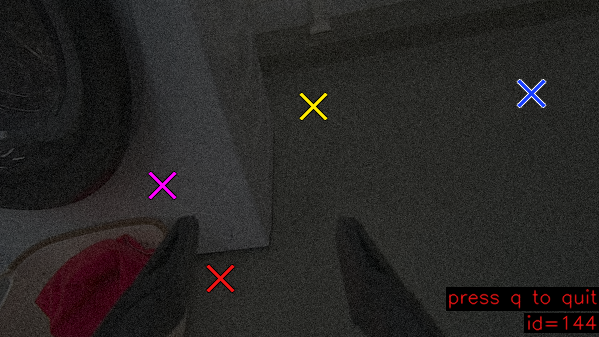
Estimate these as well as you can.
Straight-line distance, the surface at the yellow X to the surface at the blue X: 0.527 meters.
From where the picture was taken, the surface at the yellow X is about 1.039 meters away.
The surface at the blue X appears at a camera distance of 0.900 meters.
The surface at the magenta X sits 0.517 meters from the camera.
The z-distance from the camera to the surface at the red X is 0.609 meters.
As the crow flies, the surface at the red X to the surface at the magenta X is 0.209 meters.
